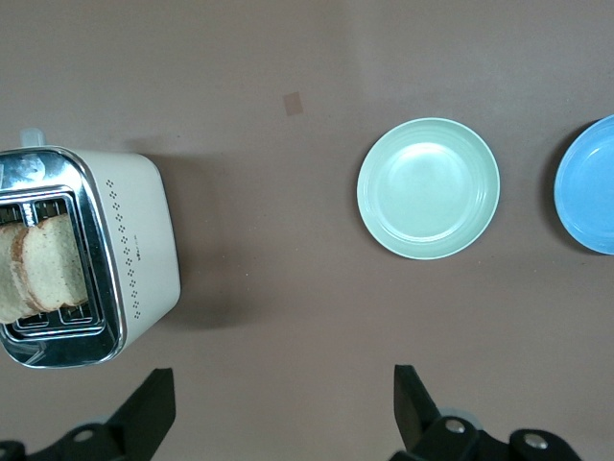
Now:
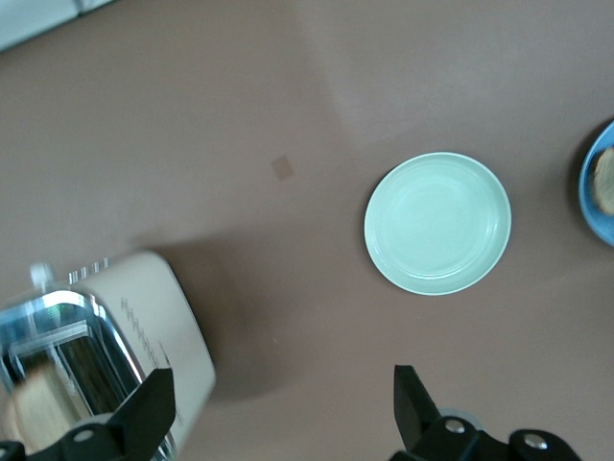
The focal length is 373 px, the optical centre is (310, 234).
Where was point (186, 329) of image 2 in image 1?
[163, 238]
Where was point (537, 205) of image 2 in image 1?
[525, 194]
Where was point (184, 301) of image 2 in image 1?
[167, 212]
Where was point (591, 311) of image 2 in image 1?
[553, 308]
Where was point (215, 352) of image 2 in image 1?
[185, 274]
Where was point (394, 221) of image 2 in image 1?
[388, 178]
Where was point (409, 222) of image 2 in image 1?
[402, 183]
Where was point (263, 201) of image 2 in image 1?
[266, 131]
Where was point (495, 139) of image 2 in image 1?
[499, 121]
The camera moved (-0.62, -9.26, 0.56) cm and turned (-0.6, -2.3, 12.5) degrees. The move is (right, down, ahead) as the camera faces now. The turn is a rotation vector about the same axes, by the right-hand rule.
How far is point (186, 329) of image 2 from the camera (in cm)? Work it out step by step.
Match in image 1: (163, 238)
Lens distortion: small
Corrected for the turn = (163, 238) rotated by (0.6, 2.3, -12.5) degrees = (184, 264)
Disparity in y = 264 - 329 = -65 px
Pixels from centre = 264 - 234 = 30 px
Depth = (focal length * move down - pixels from centre * move ahead) / disparity = (373 * (-9.26) - 30 * 0.56) / (-65) = (-3453.98 - 16.8) / (-65) = -3470.78 / (-65) = 53.4 cm
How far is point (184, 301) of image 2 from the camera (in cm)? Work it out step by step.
Match in image 1: (167, 212)
Lens distortion: small
Corrected for the turn = (167, 212) rotated by (0.6, 2.3, -12.5) degrees = (182, 238)
Disparity in y = 238 - 301 = -63 px
Pixels from centre = 238 - 234 = 4 px
Depth = (focal length * move down - pixels from centre * move ahead) / disparity = (373 * (-9.26) - 4 * 0.56) / (-63) = (-3453.98 - 2.24) / (-63) = -3456.22 / (-63) = 54.9 cm
